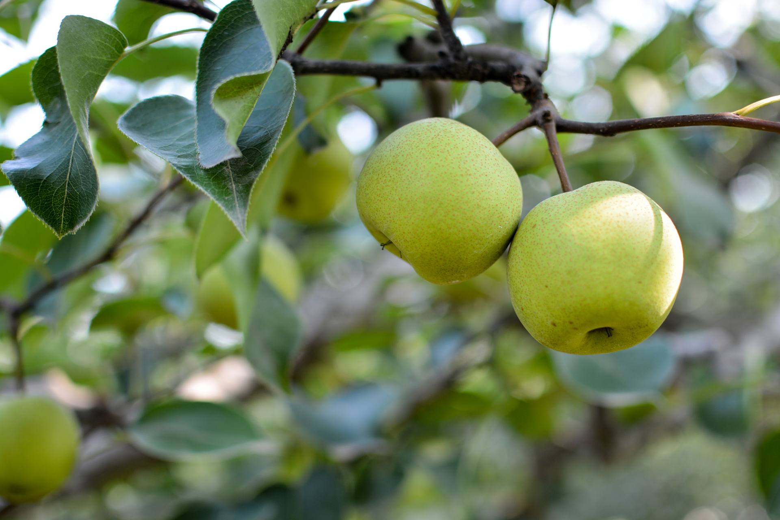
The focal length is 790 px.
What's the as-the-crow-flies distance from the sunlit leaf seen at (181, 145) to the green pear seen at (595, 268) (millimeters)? Approximately 154 mm.
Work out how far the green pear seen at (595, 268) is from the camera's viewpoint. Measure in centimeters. The depth is 27.4 cm.
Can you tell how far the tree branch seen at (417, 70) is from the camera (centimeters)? 33.5 cm or so.
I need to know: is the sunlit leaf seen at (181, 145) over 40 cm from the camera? No
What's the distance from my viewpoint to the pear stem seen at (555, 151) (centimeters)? I'd estimate 30.8 cm.
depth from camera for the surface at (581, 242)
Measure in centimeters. That's 27.7 cm.
